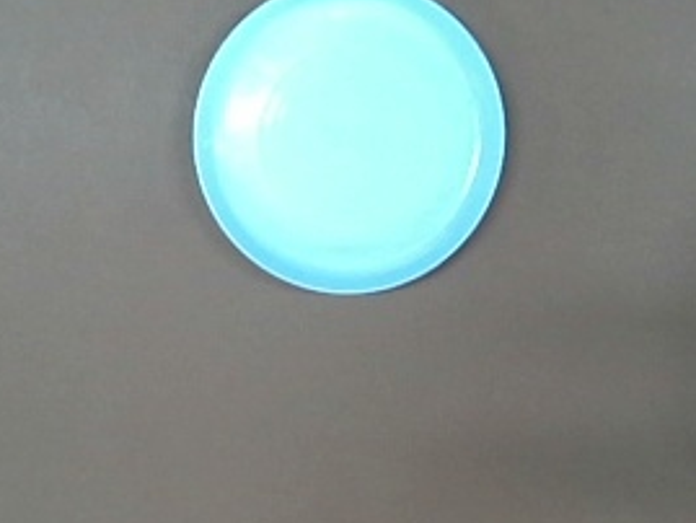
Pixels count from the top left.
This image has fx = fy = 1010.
Q: Quick one: depth of pixel [529, 138]? Tell me briefly.
A: It's roughly 61.8cm from the lens.
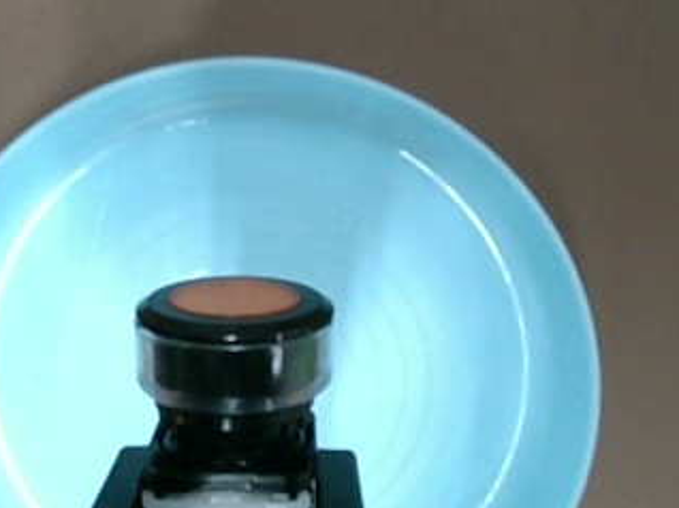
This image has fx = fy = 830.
Q: Quick one: depth of pixel [658, 176]? Tell me briefly.
A: It's roughly 23.3cm from the lens.
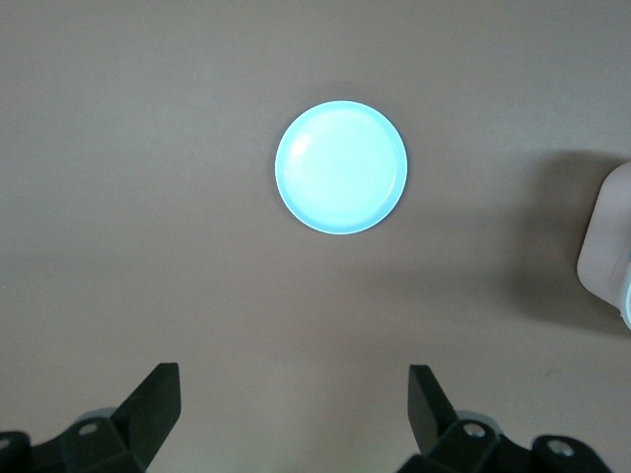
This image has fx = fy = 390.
Q: Quick one: depth of pixel [191, 346]? Tell me briefly.
A: It's roughly 62.5cm from the lens.
